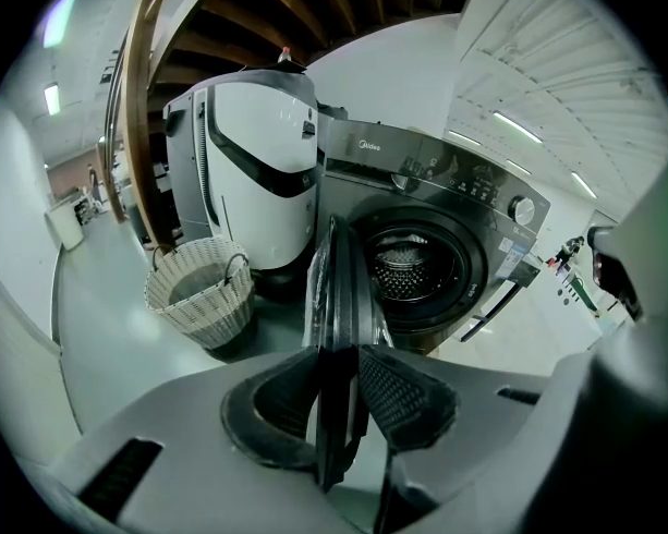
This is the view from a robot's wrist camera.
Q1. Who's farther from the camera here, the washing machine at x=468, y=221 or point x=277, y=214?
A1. point x=277, y=214

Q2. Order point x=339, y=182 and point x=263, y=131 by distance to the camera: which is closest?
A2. point x=339, y=182

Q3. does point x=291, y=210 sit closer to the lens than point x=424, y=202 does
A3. no

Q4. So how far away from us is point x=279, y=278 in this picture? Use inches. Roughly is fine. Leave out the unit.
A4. 32

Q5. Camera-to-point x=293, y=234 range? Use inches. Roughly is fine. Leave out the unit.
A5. 30

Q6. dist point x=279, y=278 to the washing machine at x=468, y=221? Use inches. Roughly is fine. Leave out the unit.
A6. 31

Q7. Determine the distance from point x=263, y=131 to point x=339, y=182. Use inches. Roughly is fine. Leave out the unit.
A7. 14

